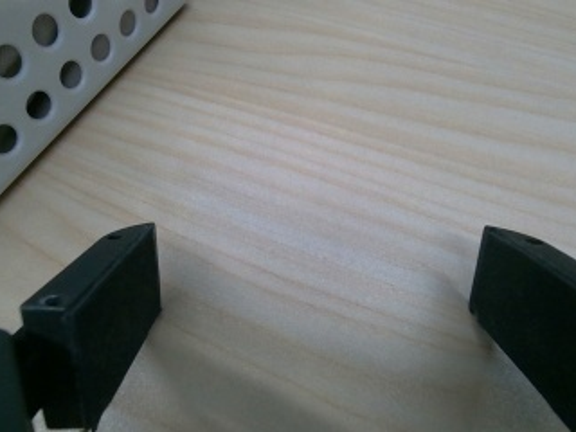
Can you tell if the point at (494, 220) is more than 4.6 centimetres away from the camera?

yes

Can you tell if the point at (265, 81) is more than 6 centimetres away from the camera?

yes

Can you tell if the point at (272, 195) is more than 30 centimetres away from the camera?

no

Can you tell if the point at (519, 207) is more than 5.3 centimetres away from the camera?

yes

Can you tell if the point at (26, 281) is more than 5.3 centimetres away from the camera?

yes

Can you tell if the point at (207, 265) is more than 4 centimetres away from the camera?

yes

